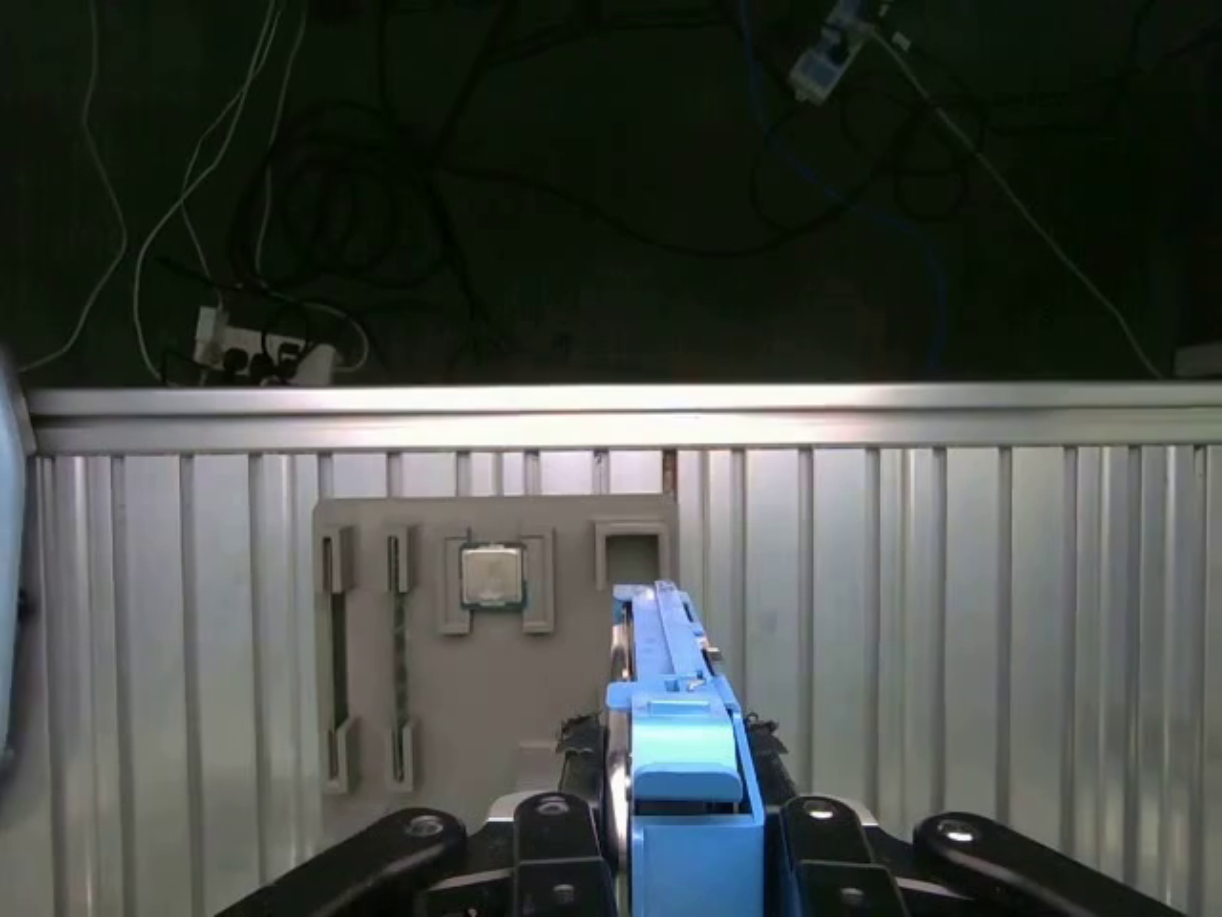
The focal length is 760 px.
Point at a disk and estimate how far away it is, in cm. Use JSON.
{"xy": [667, 658], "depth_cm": 16.4}
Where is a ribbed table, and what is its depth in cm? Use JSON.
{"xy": [955, 631], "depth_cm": 44.5}
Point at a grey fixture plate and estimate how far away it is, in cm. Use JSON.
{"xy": [478, 705], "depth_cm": 42.8}
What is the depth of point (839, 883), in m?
0.09
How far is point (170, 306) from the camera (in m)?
1.25
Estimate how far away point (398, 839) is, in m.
0.10
